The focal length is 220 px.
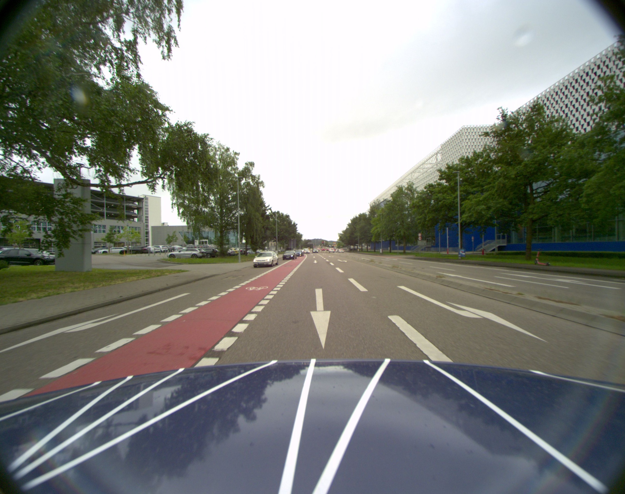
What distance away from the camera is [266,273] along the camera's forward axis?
50.1 ft

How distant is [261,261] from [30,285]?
41.1 feet

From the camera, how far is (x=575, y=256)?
23152 millimetres

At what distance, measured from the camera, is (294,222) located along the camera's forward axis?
72347mm

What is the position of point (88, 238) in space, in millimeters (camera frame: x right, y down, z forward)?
(-13743, -684, 13364)

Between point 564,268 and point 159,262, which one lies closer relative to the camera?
point 564,268

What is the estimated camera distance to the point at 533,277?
38.1 ft

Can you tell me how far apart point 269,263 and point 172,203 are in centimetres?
1467

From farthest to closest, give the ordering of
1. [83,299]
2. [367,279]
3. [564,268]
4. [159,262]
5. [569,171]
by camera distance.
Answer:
[159,262], [569,171], [564,268], [367,279], [83,299]

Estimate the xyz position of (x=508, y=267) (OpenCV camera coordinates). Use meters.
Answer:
(14.74, 1.35, 16.65)

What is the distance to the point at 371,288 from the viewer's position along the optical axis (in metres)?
8.72

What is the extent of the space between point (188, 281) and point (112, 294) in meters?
3.48

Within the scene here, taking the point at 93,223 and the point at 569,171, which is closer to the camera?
the point at 93,223

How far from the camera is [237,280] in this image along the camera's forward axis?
1248 centimetres

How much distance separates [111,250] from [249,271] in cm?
5072

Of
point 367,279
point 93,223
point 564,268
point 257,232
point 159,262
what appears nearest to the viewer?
point 367,279

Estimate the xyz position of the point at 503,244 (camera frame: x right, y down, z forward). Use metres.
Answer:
(41.23, -1.07, 47.68)

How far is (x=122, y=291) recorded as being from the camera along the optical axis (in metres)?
9.03

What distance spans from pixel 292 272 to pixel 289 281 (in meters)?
4.22

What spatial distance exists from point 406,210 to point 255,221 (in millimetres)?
32948

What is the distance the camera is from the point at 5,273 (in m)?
12.4

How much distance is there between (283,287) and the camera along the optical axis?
9609 millimetres

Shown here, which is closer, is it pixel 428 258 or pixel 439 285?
pixel 439 285
